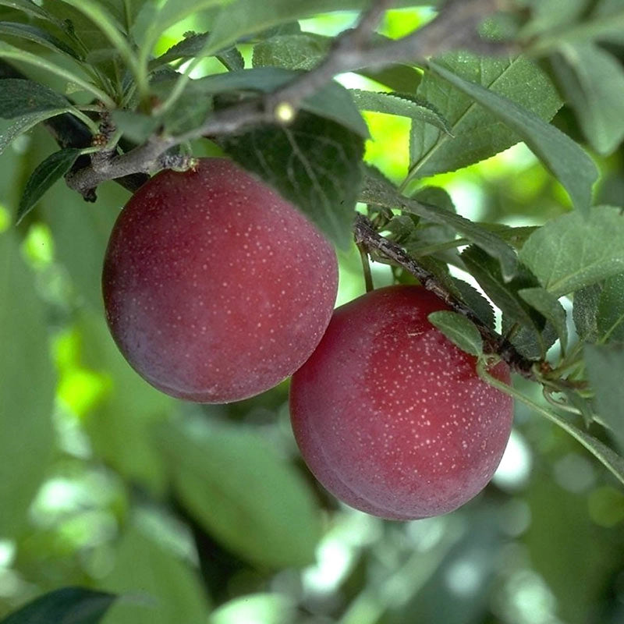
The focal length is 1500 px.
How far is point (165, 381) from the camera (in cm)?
34.0
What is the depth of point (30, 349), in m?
0.510
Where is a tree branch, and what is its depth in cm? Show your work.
Location: (442, 292)
Endpoints: (355, 219), (536, 378)
Apparent size = sqrt((536 - 355)^2 + (378 - 219)^2) = 241 px
True size ≈ 5.8 cm
Depth = focal length * true size / apparent size = 1500 * 5.8 / 241 = 36.1 cm
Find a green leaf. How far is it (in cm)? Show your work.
Location: (270, 81)
Endpoints: (156, 83), (356, 108)
Apparent size = sqrt((356 - 156)^2 + (108 - 83)^2) = 202 px
True size ≈ 3.8 cm
Depth = focal length * true size / apparent size = 1500 * 3.8 / 202 = 28.2 cm
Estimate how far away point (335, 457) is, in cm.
35.8
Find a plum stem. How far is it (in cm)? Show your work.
Location: (366, 267)
Endpoints: (359, 242), (370, 291)
Apparent size = sqrt((370 - 359)^2 + (291 - 242)^2) = 50 px
True size ≈ 1.3 cm
Depth = focal length * true size / apparent size = 1500 * 1.3 / 50 = 39.0 cm
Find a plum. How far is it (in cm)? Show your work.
Location: (217, 282)
Endpoints: (158, 175), (271, 385)
Apparent size = sqrt((271 - 158)^2 + (385 - 175)^2) = 238 px
True size ≈ 5.3 cm
Depth = focal length * true size / apparent size = 1500 * 5.3 / 238 = 33.4 cm
